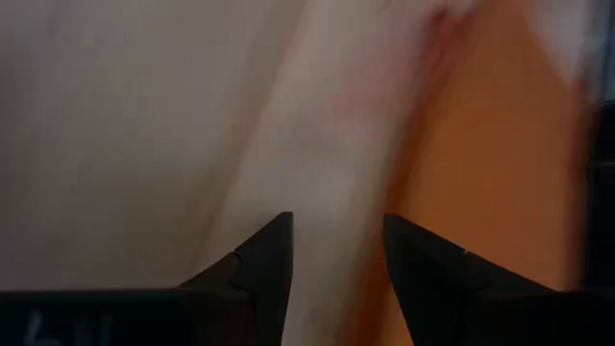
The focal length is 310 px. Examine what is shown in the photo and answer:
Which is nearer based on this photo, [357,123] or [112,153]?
[112,153]

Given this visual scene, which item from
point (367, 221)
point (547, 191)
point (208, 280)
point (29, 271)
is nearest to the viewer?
point (208, 280)

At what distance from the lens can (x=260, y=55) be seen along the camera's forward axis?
0.117 metres

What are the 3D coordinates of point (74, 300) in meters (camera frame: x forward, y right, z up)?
(0.035, -0.027, -0.014)

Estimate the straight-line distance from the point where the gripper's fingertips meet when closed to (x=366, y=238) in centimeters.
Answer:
2.7

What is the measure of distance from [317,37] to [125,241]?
10.3 centimetres

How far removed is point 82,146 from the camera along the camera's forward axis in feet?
0.300

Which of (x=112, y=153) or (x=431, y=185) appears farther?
(x=431, y=185)

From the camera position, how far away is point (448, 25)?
0.531ft

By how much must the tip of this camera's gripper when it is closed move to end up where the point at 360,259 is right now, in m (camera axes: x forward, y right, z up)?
(0.020, 0.011, -0.015)

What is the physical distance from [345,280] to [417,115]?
0.267 feet

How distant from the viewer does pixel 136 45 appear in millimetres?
99

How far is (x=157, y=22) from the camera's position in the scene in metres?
0.102

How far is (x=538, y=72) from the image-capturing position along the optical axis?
0.184 meters

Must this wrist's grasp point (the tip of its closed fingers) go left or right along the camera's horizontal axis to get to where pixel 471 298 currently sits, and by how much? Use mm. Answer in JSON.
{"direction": "right", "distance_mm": 20}

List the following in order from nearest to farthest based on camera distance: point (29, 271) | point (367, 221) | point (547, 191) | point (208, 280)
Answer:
1. point (208, 280)
2. point (29, 271)
3. point (367, 221)
4. point (547, 191)

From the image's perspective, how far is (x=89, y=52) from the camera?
0.094 meters

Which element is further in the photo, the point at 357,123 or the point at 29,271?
the point at 357,123

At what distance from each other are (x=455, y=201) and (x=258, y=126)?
94mm

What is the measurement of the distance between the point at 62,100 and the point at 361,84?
107 millimetres

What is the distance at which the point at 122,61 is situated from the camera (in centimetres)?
9.7

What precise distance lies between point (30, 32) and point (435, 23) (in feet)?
0.540

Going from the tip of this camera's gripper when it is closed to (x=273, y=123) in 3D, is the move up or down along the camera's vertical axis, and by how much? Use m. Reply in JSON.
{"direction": "up", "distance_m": 0.039}

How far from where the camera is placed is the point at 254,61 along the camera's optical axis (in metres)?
0.116

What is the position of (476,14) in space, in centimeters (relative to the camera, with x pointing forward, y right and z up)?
(17.1, 9.2, 8.9)

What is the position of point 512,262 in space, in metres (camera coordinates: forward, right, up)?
(0.154, 0.101, -0.043)

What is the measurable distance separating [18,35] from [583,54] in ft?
1.025
